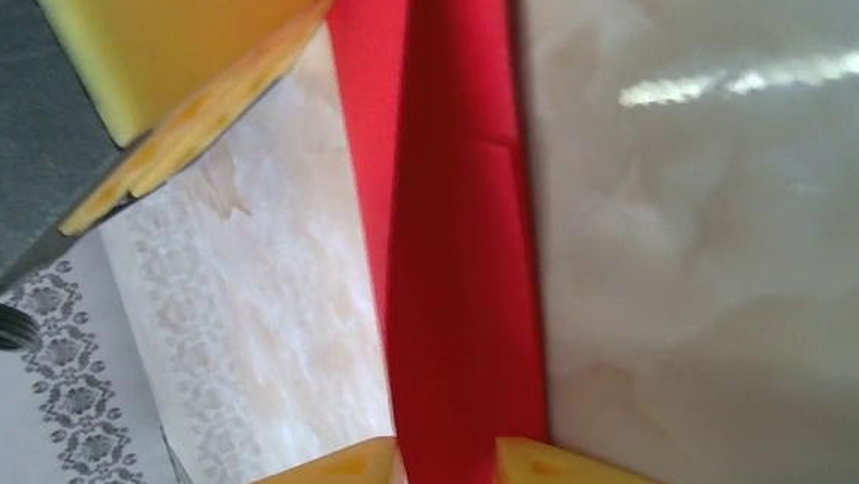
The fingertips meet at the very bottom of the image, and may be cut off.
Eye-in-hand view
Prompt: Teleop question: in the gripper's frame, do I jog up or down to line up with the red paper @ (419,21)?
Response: Up.

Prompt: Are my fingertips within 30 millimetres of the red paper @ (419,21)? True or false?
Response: False.

